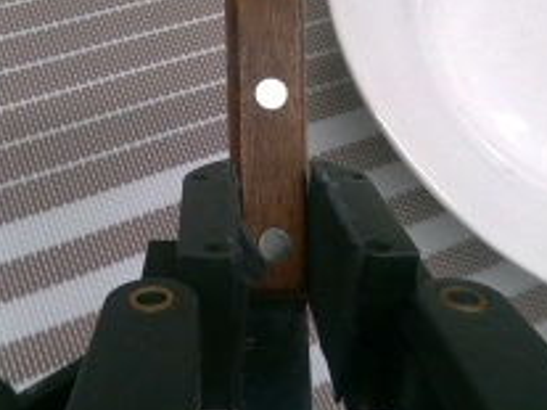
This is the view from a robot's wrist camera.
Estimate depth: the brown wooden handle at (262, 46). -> 9.8 cm
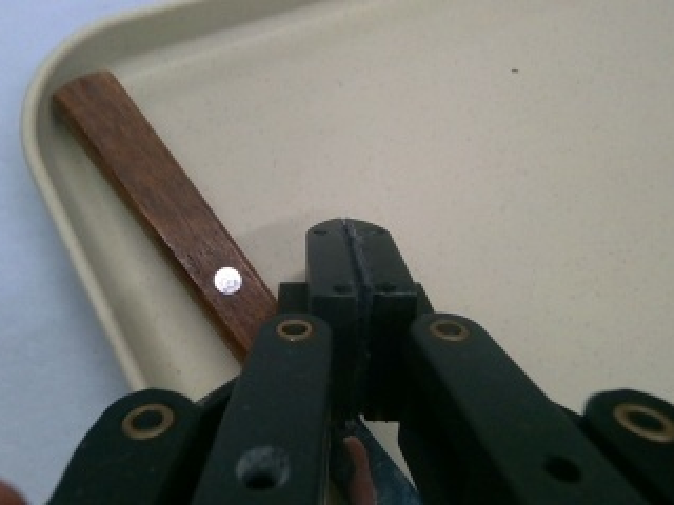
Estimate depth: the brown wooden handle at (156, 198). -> 9.9 cm
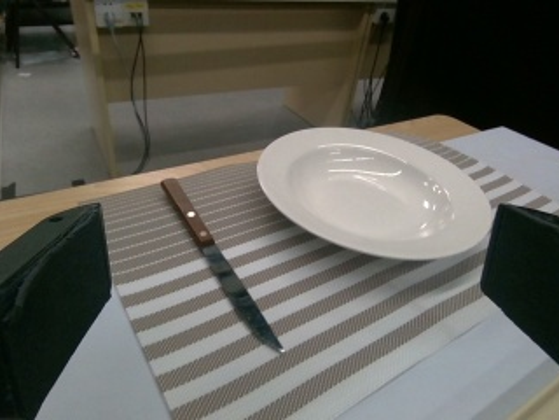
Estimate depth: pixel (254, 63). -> 159.1 cm
